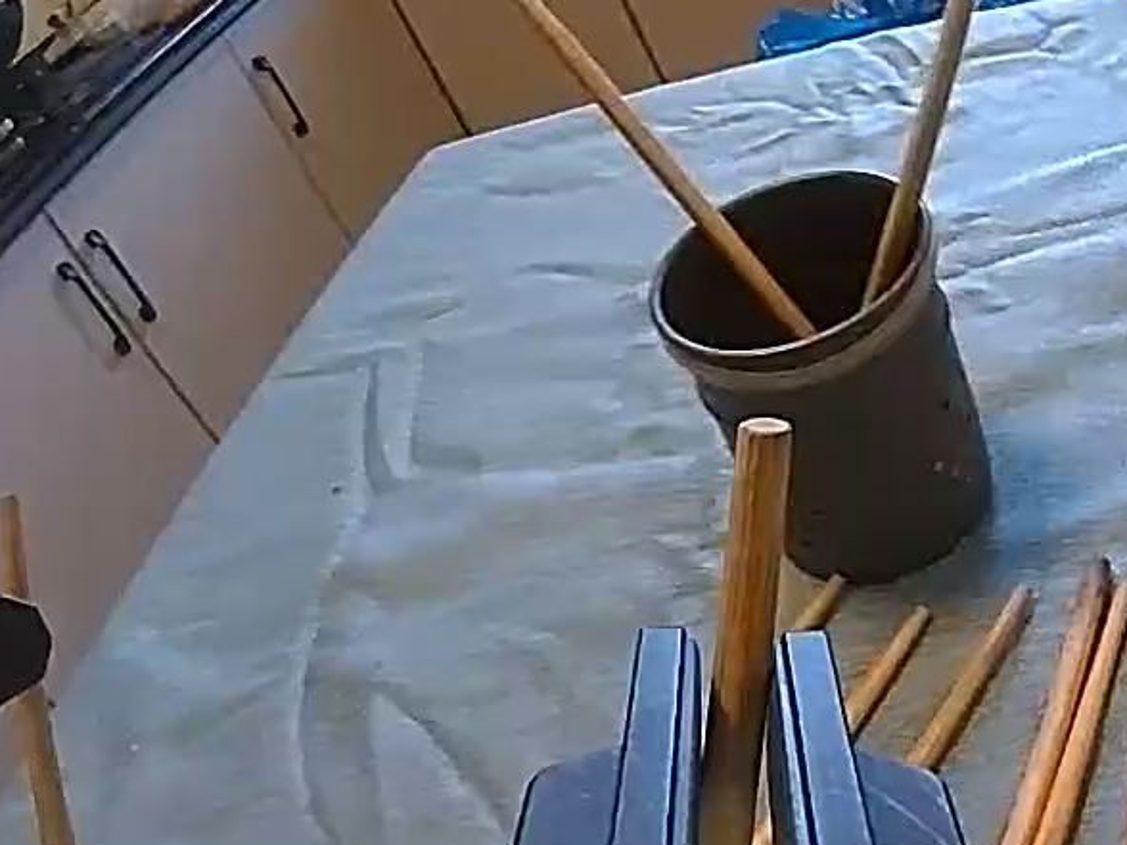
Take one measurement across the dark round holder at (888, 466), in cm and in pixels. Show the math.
Real size: about 12.3 cm
Edge pixels: (771, 187), (869, 583)
Size in pixels = sqrt((869 - 771)^2 + (583 - 187)^2) = 408 px
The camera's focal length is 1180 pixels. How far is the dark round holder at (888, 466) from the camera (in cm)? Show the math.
Distance from the camera = focal length * real size / size in pixels = 1180 * 12.3 / 408 = 35.6 cm
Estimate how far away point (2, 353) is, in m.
1.040
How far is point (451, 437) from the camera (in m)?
0.501
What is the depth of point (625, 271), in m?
0.554
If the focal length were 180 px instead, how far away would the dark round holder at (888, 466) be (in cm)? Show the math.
Distance from the camera = focal length * real size / size in pixels = 180 * 12.3 / 408 = 5.4 cm
